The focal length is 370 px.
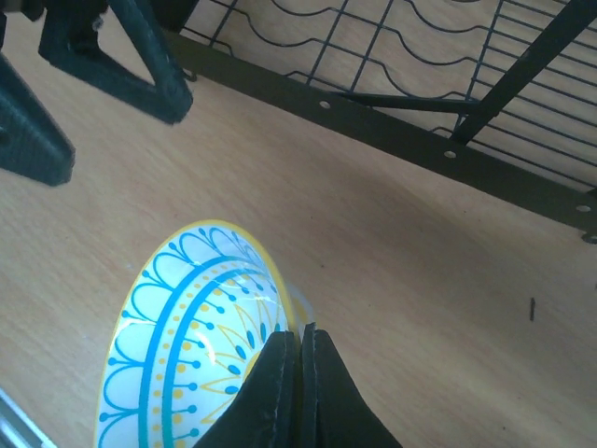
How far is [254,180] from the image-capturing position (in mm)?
308

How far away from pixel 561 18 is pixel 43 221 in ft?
1.19

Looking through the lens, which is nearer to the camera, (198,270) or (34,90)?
(198,270)

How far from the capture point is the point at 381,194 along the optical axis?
0.998 feet

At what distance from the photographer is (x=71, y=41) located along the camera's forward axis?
155 mm

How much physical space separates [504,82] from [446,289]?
0.16 m

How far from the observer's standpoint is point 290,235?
297 mm

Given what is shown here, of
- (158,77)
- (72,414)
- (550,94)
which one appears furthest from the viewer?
(550,94)

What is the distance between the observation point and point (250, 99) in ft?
1.07

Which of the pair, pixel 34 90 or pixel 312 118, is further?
pixel 34 90

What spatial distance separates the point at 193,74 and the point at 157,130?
0.200ft

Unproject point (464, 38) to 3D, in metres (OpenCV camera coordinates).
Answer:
(0.156, -0.169, 0.336)

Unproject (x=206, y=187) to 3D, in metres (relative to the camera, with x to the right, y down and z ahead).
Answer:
(-0.075, -0.029, 0.307)

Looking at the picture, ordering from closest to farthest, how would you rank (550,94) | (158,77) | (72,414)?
(158,77) < (72,414) < (550,94)

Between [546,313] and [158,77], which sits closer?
[158,77]

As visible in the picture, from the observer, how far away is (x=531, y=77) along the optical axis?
17.2 centimetres

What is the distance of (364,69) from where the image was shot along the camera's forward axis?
0.33m

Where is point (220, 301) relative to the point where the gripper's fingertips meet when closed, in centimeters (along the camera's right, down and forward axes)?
(-3.5, 0.2, 7.0)

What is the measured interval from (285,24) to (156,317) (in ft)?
0.96

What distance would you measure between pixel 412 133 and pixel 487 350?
173 mm

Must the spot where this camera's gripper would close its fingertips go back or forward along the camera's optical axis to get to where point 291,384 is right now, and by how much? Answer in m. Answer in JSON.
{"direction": "back", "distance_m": 0.026}

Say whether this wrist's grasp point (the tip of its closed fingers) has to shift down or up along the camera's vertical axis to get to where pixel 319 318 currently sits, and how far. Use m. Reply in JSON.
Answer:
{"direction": "down", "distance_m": 0.041}

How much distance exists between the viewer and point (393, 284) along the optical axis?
0.29m

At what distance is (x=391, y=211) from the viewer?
0.30m

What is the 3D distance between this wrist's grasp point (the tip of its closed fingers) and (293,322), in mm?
8

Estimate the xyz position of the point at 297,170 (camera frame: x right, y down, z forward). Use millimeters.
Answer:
(1, -43, 310)

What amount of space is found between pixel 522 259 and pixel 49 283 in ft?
1.24
